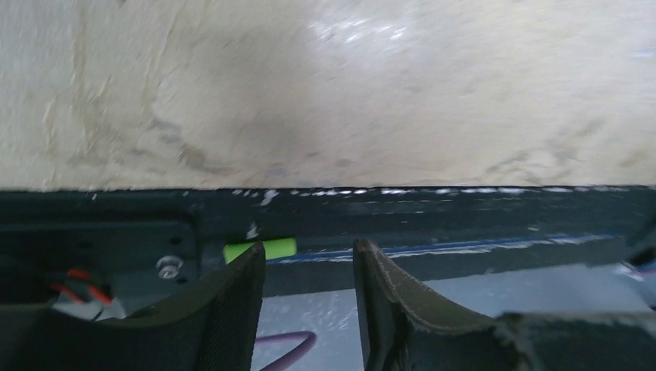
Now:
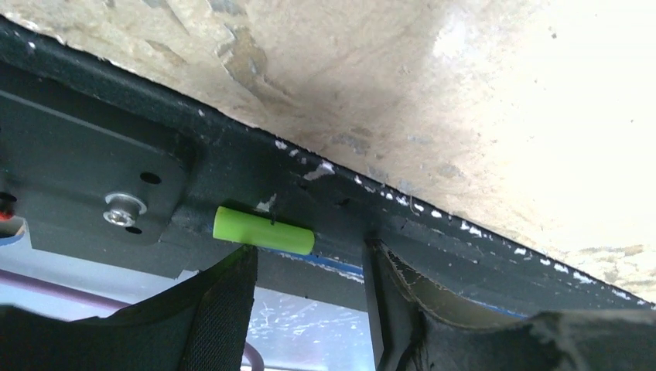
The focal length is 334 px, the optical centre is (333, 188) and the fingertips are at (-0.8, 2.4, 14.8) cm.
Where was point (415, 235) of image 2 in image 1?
[359, 211]
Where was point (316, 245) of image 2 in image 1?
[299, 246]
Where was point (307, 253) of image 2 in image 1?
[295, 254]
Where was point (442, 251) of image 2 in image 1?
[390, 214]
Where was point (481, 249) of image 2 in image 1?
[416, 201]
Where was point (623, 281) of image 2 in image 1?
[549, 179]
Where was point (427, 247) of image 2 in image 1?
[376, 216]
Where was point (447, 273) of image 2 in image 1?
[410, 228]
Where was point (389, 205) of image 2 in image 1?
[325, 199]
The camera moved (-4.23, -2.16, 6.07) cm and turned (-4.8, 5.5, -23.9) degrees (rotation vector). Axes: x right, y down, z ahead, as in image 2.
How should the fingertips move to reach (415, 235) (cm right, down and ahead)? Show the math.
In image 1: (359, 211)
Lens distortion: small
With the camera's turn undone = (359, 211) rotated by (4.8, -5.5, 23.9) degrees = (322, 186)
Shift in x = 322 - 415 = -93 px
Pixels from centre = 322 - 333 = -11 px
Depth = (focal length · move right - pixels from centre · move ahead) / shift = (334 · (-4.23) - (-11) · 6.07) / (-93) = (-1412.82 - (-66.77)) / (-93) = -1346.05 / (-93) = 14.5 cm
Right of the camera = (x - centre x) · depth / focal length = (415 - 333) · 14.5 / 334 = 3.6 cm
Down from the camera = (y - centre y) · depth / focal length = (235 - 188) · 14.5 / 334 = 2.0 cm
Offset = (right, down, depth) - fingertips = (3.6, 2.0, 14.5) - (-0.8, 2.4, 14.8) = (4.4, -0.4, -0.3) cm
If I closed now, would that point be between the fingertips? maybe
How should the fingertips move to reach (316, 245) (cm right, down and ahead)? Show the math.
In image 1: (299, 246)
Lens distortion: small
With the camera's turn undone = (299, 246) rotated by (4.8, -5.5, 23.9) degrees = (252, 194)
Shift in x = 252 - 316 = -64 px
Pixels from centre = 252 - 333 = -81 px
Depth = (focal length · move right - pixels from centre · move ahead) / shift = (334 · (-4.23) - (-81) · 6.07) / (-64) = (-1412.82 - (-491.67)) / (-64) = -921.15 / (-64) = 14.4 cm
Right of the camera = (x - centre x) · depth / focal length = (316 - 333) · 14.4 / 334 = -0.7 cm
Down from the camera = (y - centre y) · depth / focal length = (245 - 188) · 14.4 / 334 = 2.5 cm
Offset = (right, down, depth) - fingertips = (-0.7, 2.5, 14.4) - (-0.8, 2.4, 14.8) = (0.1, 0.1, -0.4) cm
If I closed now, would that point be between the fingertips? yes
